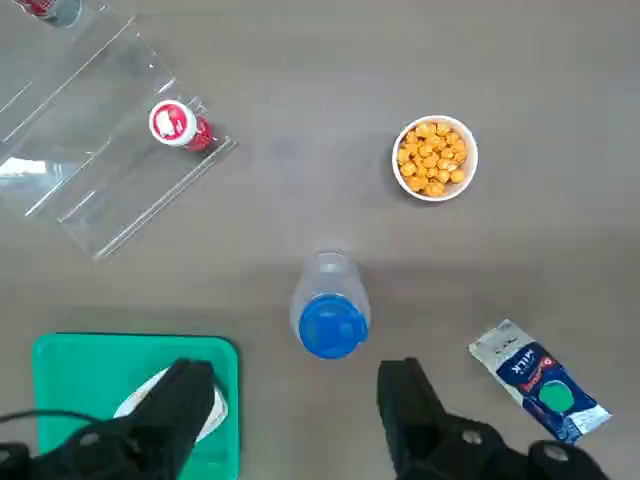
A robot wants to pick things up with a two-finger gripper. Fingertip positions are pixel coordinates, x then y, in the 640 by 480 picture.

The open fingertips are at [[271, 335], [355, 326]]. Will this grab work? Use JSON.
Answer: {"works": false, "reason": "finger_hits_object"}

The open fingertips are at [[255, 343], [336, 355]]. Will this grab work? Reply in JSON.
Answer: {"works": false, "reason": "slips"}

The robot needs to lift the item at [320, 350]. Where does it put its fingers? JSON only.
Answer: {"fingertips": [[286, 316], [372, 317]]}

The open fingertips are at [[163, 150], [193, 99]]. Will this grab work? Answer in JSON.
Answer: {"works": true}

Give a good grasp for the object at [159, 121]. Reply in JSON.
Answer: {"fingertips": [[170, 152], [190, 100]]}

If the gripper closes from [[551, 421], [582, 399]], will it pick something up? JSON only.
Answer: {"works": false, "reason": "too_narrow"}

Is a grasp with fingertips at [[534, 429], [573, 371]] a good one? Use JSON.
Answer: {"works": true}

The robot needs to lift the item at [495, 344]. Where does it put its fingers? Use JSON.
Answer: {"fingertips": [[524, 419], [577, 371]]}

